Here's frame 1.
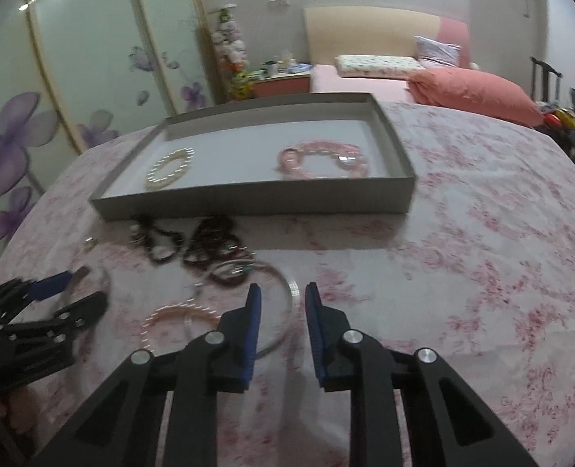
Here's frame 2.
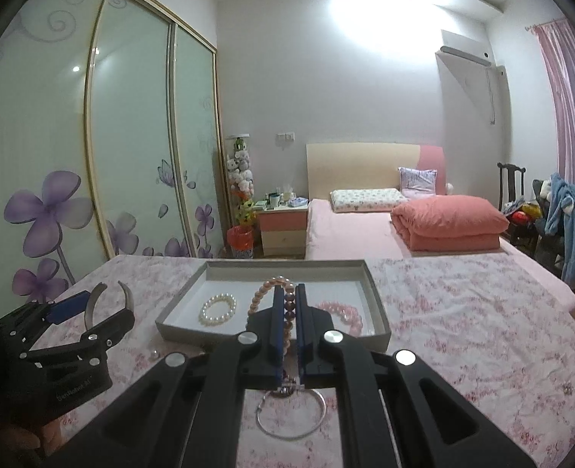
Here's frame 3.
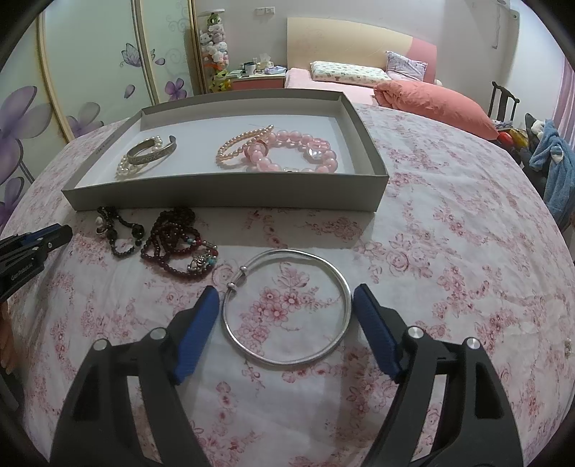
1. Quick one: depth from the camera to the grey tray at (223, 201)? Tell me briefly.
I'd say 15.5 centimeters.
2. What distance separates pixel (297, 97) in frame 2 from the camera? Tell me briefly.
Depth: 203.3 centimeters.
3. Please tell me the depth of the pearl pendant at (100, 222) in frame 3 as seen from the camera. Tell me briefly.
Maybe 14.6 centimeters.
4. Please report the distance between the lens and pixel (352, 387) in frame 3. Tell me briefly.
Around 8.8 centimeters.
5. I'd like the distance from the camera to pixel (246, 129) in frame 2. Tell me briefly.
Around 219.3 centimeters.
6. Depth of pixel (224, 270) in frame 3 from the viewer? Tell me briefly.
About 13.1 centimeters.
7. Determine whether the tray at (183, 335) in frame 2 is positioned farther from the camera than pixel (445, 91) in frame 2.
No
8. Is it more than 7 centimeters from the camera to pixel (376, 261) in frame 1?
Yes
